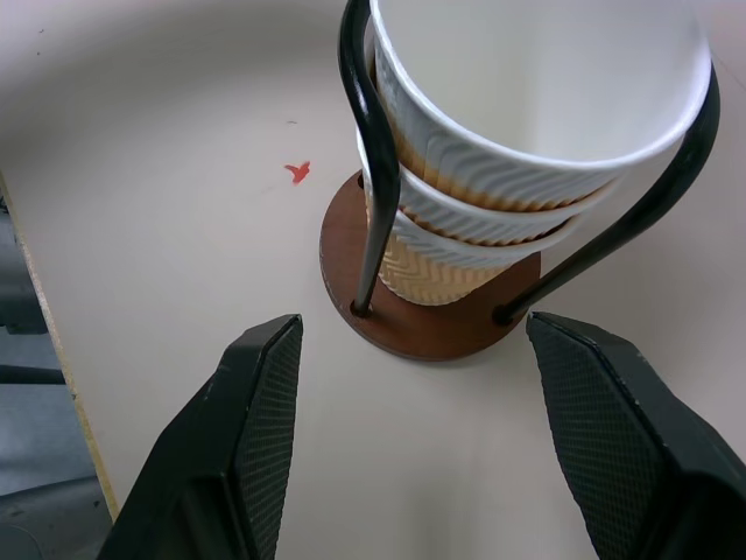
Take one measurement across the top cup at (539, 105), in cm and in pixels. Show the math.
Actual span ≈ 6.9 cm
Opposite edges: (384, 105), (701, 105)
Span in pixels = 701 - 384 = 317 px
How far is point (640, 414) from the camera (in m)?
0.064
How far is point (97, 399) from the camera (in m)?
0.197
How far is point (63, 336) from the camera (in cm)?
20.4
